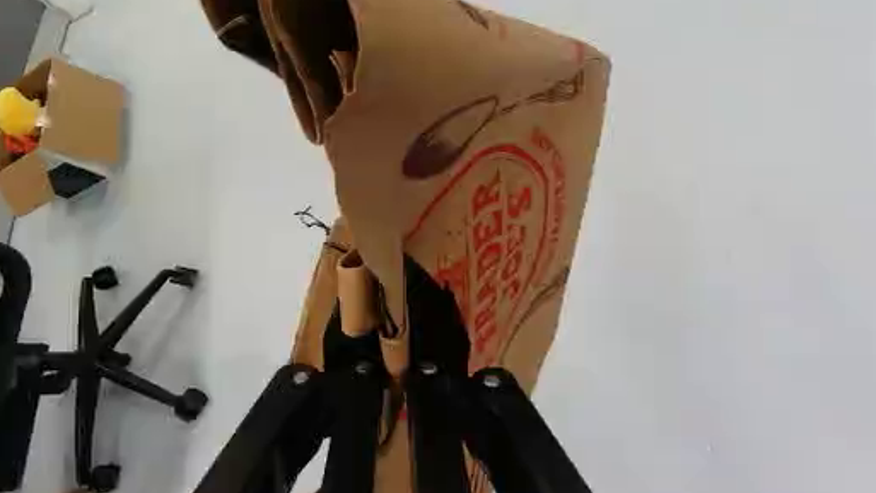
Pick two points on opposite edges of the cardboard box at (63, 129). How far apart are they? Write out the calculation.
Real size ≈ 55.0 cm
Edge pixels: (41, 205), (81, 71)
Size in pixels = √((81 - 41)² + (205 - 71)²) = 140 px
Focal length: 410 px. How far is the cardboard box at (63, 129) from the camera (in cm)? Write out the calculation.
Depth = focal length × real size / size in pixels = 410 × 55.0 / 140 = 161.1 cm
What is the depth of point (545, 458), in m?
0.100
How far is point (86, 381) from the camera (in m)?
1.167
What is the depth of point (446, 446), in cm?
10.4
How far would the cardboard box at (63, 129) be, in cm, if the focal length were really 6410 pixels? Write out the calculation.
Depth = focal length × real size / size in pixels = 6410 × 55.0 / 140 = 2518.2 cm
